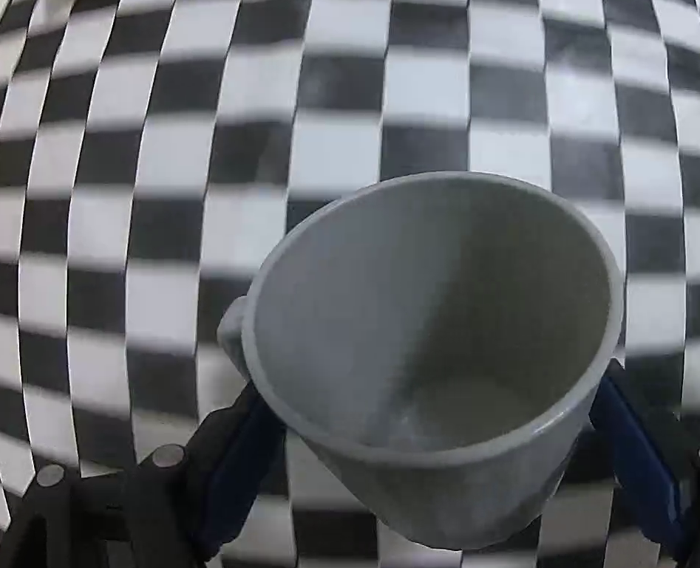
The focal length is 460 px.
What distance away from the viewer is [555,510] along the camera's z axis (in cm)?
20.6

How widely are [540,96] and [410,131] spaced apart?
7.4 centimetres

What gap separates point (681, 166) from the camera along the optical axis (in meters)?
0.20

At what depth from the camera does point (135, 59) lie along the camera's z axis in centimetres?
22.2

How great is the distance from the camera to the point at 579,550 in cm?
20.4

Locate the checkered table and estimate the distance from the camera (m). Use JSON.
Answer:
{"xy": [361, 93], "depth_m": 0.215}

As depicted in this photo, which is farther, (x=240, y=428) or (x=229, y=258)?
(x=229, y=258)

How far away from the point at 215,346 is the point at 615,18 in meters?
0.30

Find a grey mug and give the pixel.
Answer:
(436, 351)

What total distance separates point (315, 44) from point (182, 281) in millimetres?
140

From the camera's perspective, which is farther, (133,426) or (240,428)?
(133,426)

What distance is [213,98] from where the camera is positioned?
0.718ft

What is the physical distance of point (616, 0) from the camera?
8.12 inches

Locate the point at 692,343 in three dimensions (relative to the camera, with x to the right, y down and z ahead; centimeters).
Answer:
(19.1, 3.9, 20.3)

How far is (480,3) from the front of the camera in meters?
0.21

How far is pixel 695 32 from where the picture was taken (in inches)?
7.96

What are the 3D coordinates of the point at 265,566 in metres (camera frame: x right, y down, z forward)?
(-0.054, 0.157, 0.215)

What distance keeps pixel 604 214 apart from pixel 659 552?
22.2 centimetres
